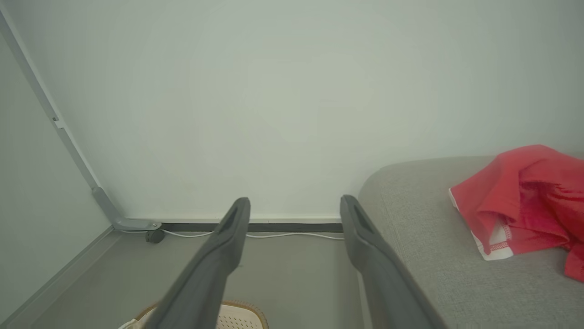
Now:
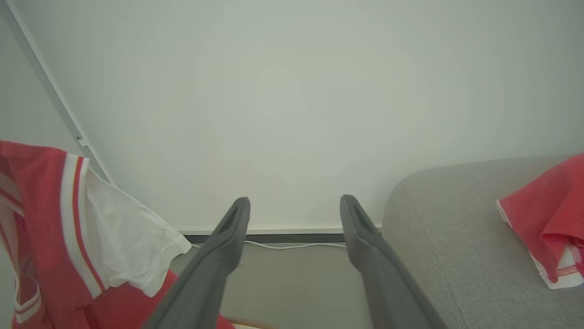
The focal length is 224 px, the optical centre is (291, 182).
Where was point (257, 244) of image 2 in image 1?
hidden
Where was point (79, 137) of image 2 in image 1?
[55, 118]
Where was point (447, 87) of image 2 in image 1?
[418, 89]
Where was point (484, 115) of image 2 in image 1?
[450, 116]
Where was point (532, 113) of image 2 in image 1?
[492, 116]
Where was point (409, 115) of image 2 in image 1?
[384, 113]
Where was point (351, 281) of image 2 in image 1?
[326, 267]
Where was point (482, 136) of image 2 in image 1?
[447, 136]
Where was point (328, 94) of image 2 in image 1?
[310, 89]
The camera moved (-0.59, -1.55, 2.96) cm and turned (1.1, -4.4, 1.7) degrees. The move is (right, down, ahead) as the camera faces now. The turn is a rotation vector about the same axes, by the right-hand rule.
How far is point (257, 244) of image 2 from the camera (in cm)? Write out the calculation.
In image 1: hidden, so can't triangulate
Depth ~ 89.9 cm
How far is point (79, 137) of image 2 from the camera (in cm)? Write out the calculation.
In image 1: (55, 118)
Lens distortion: too large to triangulate
Depth ~ 76.2 cm
